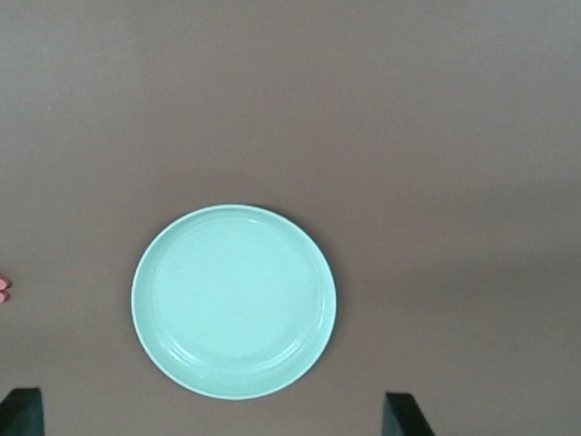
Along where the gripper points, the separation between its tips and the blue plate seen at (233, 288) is 40.4 cm.
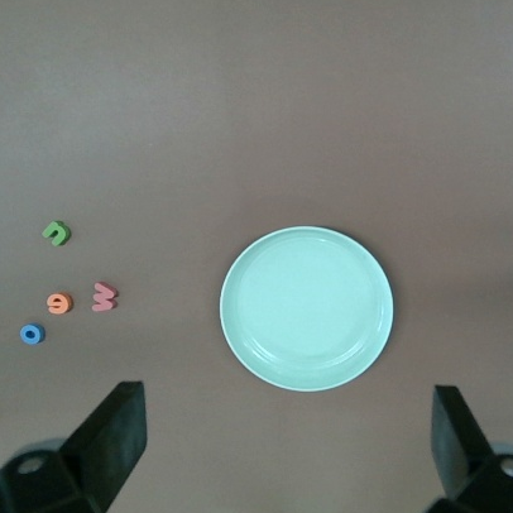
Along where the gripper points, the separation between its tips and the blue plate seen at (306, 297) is 40.4 cm.
